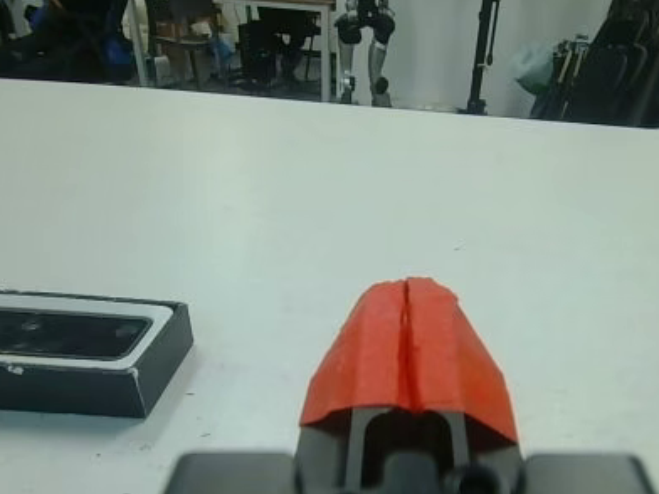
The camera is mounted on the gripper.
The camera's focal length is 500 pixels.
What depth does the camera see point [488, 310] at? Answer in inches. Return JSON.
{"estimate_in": 9.7}
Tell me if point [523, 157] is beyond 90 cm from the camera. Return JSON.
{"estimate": false}
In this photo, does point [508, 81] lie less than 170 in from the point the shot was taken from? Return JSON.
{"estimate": true}
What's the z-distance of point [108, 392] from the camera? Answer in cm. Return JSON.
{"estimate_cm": 17.9}
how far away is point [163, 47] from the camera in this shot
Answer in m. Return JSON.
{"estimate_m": 3.553}
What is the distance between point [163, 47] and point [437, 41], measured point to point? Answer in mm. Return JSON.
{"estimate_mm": 1711}
